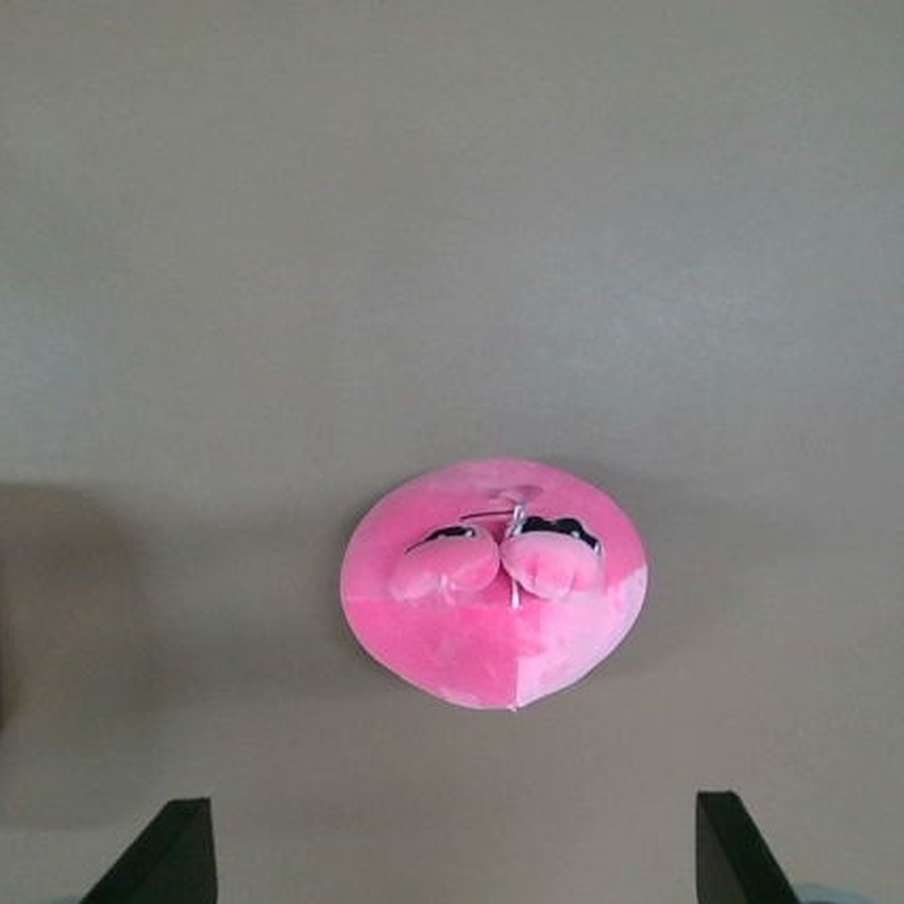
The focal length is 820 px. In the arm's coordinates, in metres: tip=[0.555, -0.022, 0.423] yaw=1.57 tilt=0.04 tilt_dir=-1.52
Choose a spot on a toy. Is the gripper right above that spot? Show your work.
Toy: at (494, 576)
Going straight down, the gripper lands at: (504, 569)
Error right in the image ≈ -0.006 m
Error up in the image ≈ -0.005 m
Image right, in the arm's axes = (cos(yaw), sin(yaw)) = (cos(1.57), sin(1.57)) = (0.001, 1.000)
Image up, in the arm's axes = (-sin(yaw), cos(yaw)) = (-1.000, 0.001)
Move = error right * image right + error up * image up = -0.006 * (0.001, 1.000) + (-0.005) * (-1.000, 0.001) = (0.005, -0.006) m
Target = tip + move = (0.555, -0.022) + (0.005, -0.006) = (0.560, -0.028) m
Distance to move = sqrt(0.005^2 + (-0.006)^2) = 0.008 m
Lined up (within 0.02 m)? 0.008 < 0.02, so yes
